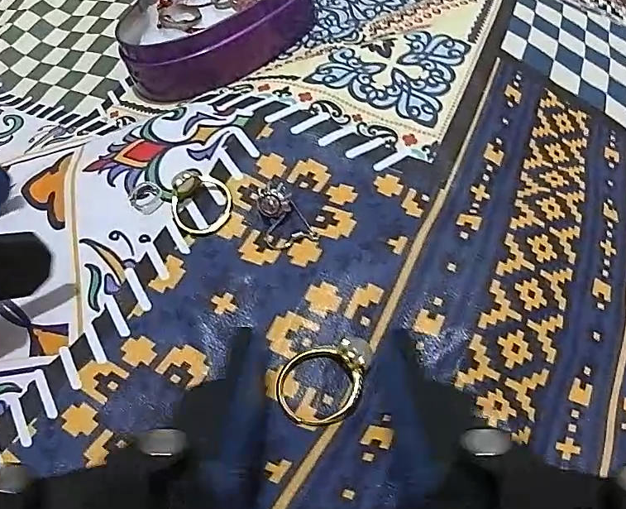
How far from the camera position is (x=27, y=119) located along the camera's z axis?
0.777ft

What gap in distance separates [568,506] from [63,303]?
0.423 ft

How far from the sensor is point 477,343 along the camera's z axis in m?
0.12

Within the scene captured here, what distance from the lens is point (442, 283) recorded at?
133mm

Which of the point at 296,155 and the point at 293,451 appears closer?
the point at 293,451

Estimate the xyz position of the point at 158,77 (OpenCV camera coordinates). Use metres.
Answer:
(-0.072, -0.081, 0.219)

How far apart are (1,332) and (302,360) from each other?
8.3 cm

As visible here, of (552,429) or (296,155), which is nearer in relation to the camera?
(552,429)

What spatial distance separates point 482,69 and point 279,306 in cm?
12.7

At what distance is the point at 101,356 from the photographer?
4.73 inches

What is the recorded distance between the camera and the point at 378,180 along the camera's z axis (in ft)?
0.53

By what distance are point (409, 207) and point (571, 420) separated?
3.09 inches

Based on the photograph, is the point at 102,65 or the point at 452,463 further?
the point at 102,65

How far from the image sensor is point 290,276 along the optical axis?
13.6cm

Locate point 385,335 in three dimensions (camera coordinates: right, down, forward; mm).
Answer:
(18, 20, 124)

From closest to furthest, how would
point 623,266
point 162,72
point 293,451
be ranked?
point 293,451, point 623,266, point 162,72

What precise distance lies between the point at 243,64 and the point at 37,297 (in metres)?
0.15

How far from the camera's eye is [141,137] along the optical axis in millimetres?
169

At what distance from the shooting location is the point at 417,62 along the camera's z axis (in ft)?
0.61

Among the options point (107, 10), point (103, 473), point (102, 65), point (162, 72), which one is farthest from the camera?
point (107, 10)

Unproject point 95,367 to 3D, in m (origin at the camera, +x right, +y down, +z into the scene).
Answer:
(-0.054, 0.029, 0.118)

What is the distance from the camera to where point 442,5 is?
21.3 centimetres

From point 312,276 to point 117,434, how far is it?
6.4cm
